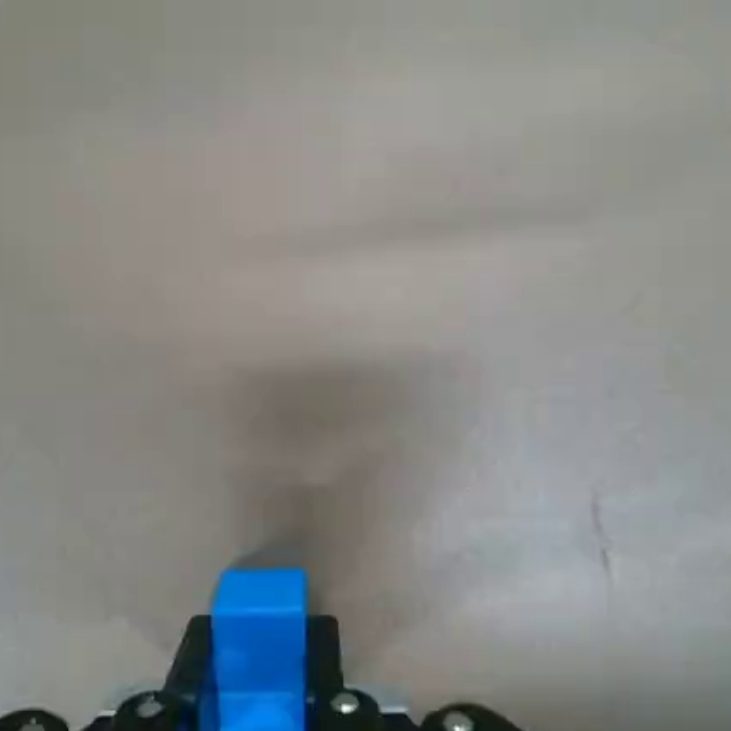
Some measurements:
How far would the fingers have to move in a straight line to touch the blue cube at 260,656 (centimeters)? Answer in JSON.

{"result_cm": 2.2}

